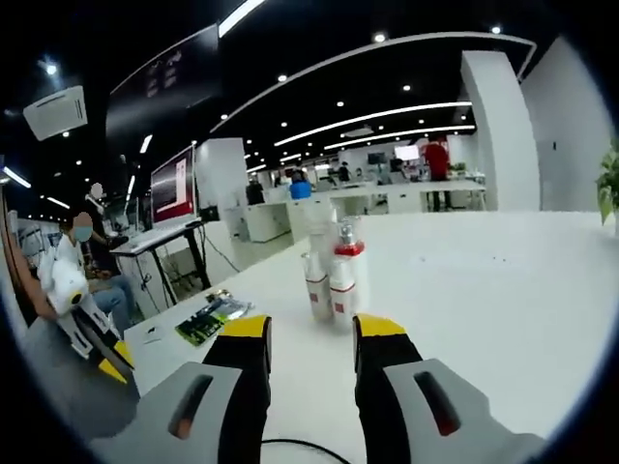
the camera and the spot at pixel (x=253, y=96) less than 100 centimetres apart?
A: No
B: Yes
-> A
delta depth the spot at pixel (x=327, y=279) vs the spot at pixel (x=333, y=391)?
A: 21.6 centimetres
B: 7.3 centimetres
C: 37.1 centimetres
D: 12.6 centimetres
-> D
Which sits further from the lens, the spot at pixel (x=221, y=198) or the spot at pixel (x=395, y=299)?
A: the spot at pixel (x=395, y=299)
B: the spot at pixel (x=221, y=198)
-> B
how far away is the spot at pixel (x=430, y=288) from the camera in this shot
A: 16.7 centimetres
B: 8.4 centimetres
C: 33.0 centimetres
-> C
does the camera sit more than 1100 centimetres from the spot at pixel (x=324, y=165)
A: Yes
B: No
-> B
